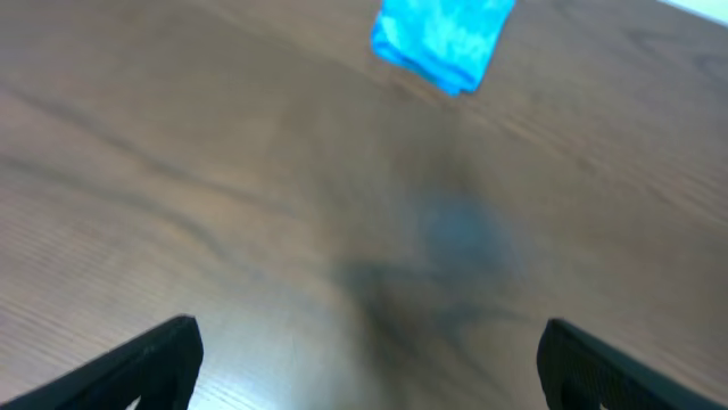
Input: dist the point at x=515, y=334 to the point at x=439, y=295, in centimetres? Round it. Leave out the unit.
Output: 7
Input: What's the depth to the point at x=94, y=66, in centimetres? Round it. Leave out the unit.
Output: 38
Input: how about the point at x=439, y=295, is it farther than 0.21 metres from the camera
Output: yes
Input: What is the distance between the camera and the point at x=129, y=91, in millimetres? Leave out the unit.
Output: 373
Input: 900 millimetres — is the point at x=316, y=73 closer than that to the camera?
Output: yes
